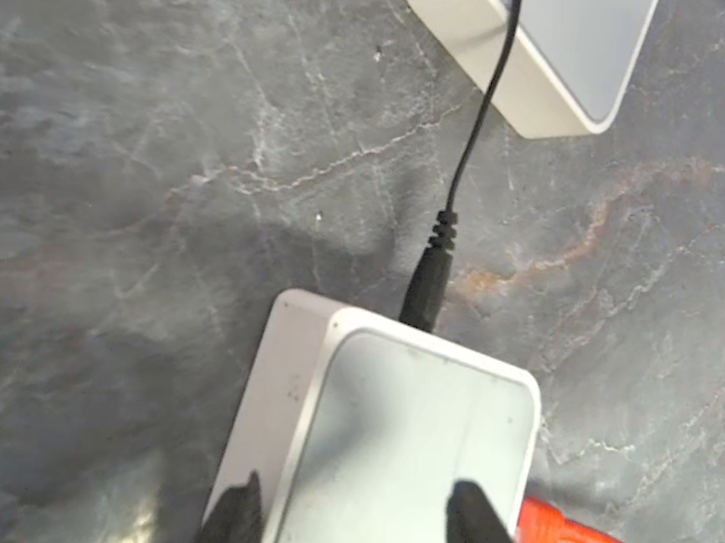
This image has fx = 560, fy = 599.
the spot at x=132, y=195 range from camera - 104 millimeters
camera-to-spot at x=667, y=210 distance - 223 millimeters
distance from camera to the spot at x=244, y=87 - 114 millimeters
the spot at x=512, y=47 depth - 133 millimeters
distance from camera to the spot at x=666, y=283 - 227 millimeters
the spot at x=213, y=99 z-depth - 110 millimeters
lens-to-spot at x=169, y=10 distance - 103 millimeters
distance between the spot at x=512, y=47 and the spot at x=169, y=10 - 80 millimeters
